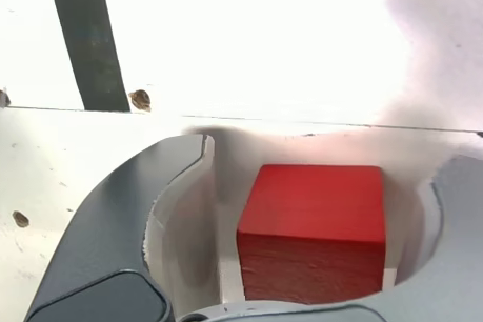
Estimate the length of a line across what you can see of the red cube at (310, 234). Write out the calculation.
Actual size ≈ 4.0 cm
Edges: (237, 234), (384, 234)
Size in pixels = 384 - 237 = 147 px
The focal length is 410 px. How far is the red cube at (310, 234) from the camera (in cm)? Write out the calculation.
Distance from the camera = focal length × actual size / size in pixels = 410 × 4.0 / 147 = 11.2 cm
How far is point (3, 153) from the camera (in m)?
0.186
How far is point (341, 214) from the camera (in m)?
0.118
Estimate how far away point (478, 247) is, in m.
0.070
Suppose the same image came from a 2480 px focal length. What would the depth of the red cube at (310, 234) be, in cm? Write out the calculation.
Distance from the camera = focal length × actual size / size in pixels = 2480 × 4.0 / 147 = 67.5 cm
